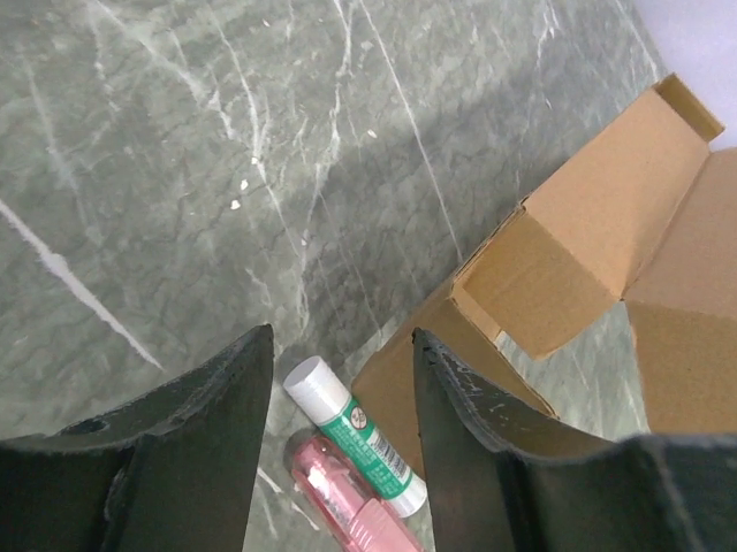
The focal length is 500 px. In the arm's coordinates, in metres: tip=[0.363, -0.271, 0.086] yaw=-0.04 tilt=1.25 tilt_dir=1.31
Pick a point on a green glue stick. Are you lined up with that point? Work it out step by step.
Green glue stick: pixel (314, 388)
Going straight down, the gripper lands at: (250, 362)
Gap right in the image ≈ 0.021 m
Gap up in the image ≈ -0.010 m
Image right, in the arm's axes = (cos(yaw), sin(yaw)) = (cos(-0.04), sin(-0.04)) = (0.999, -0.040)
Image up, in the arm's axes = (-sin(yaw), cos(yaw)) = (0.040, 0.999)
Move = gap right × image right + gap up × image up = 0.021 × (0.999, -0.040) + (-0.010) × (0.040, 0.999) = (0.021, -0.011) m
Target = tip + move = (0.363, -0.271) + (0.021, -0.011) = (0.384, -0.282) m
Distance to move = √(0.021² + (-0.011)²) = 0.024 m
Lined up (within 0.02 m)? 0.024 ≥ 0.02, so no
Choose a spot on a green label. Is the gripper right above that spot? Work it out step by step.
Green label: pixel (351, 431)
Going straight down, the gripper lands at: (250, 362)
Gap right in the image ≈ 0.040 m
Gap up in the image ≈ -0.026 m
Image right, in the arm's axes = (cos(yaw), sin(yaw)) = (cos(-0.04), sin(-0.04)) = (0.999, -0.040)
Image up, in the arm's axes = (-sin(yaw), cos(yaw)) = (0.040, 0.999)
Move = gap right × image right + gap up × image up = 0.040 × (0.999, -0.040) + (-0.026) × (0.040, 0.999) = (0.039, -0.028) m
Target = tip + move = (0.363, -0.271) + (0.039, -0.028) = (0.402, -0.299) m
Distance to move = √(0.039² + (-0.028)²) = 0.048 m
Lined up (within 0.02 m)? 0.048 ≥ 0.02, so no
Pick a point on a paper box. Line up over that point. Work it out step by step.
Paper box: pixel (667, 227)
Going straight down, the gripper lands at: (250, 362)
Gap right in the image ≈ 0.141 m
Gap up in the image ≈ 0.059 m
Image right, in the arm's axes = (cos(yaw), sin(yaw)) = (cos(-0.04), sin(-0.04)) = (0.999, -0.040)
Image up, in the arm's axes = (-sin(yaw), cos(yaw)) = (0.040, 0.999)
Move = gap right × image right + gap up × image up = 0.141 × (0.999, -0.040) + 0.059 × (0.040, 0.999) = (0.143, 0.053) m
Target = tip + move = (0.363, -0.271) + (0.143, 0.053) = (0.506, -0.218) m
Distance to move = √(0.143² + 0.053²) = 0.153 m
Lined up before moving (within 0.02 m)? 0.153 ≥ 0.02, so no
